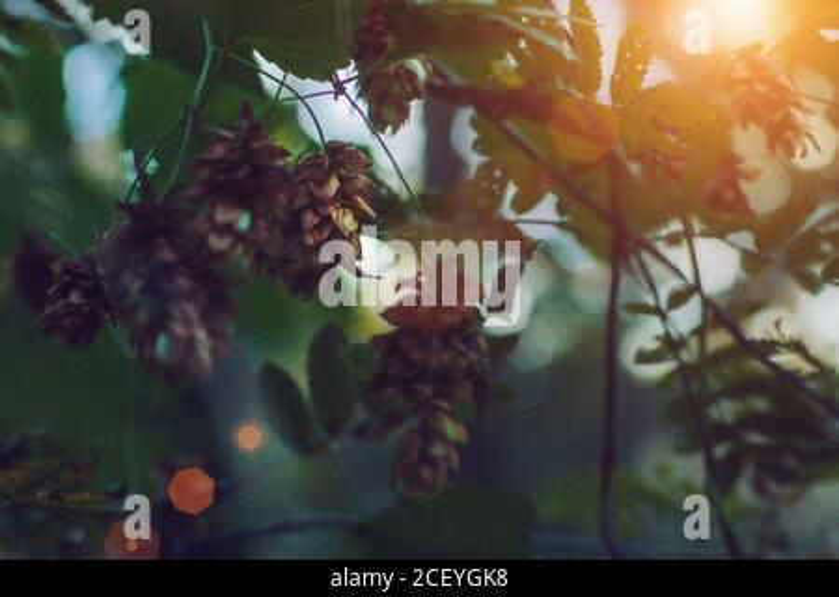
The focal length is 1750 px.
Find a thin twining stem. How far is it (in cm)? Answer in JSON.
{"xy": [612, 398], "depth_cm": 41.0}
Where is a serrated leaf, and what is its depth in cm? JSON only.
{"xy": [330, 381], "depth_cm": 41.4}
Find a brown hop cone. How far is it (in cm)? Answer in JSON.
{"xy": [427, 392], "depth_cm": 34.5}
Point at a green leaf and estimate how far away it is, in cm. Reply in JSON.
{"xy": [453, 527], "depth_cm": 42.0}
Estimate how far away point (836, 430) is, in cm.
44.2
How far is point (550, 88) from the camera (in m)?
0.38
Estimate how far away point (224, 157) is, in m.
0.32
